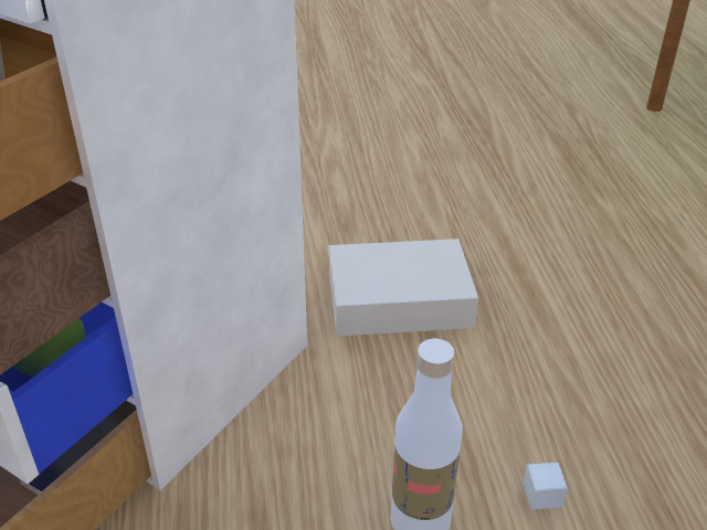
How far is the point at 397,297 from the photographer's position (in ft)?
3.34

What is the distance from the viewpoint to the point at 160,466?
0.84 metres

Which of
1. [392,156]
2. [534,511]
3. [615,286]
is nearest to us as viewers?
[534,511]

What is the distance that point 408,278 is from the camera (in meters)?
1.05

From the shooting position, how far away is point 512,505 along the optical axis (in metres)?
0.84

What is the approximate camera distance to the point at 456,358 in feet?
3.31

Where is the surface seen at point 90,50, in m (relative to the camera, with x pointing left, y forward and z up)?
(0.184, 0.578, 0.150)

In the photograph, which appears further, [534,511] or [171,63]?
[534,511]

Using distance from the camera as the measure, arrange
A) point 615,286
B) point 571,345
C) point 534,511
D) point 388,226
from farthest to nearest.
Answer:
point 388,226, point 615,286, point 571,345, point 534,511

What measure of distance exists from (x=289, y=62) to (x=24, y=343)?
35.2cm

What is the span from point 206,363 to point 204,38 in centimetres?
33.3

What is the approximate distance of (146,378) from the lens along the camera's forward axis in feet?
2.51

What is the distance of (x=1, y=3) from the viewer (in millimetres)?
551

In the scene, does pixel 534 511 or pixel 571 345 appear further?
pixel 571 345

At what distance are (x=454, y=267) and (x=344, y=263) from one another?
0.14m

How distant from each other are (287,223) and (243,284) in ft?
0.28

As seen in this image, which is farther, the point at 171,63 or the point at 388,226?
the point at 388,226

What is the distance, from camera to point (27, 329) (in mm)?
638

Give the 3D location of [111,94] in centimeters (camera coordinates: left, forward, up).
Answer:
(17.9, 60.9, 12.6)

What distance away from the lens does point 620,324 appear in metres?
1.06

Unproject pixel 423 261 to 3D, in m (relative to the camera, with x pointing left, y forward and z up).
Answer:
(-0.092, 1.078, 0.005)

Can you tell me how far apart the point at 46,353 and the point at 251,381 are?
25.0 cm

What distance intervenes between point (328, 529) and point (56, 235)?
0.40 m
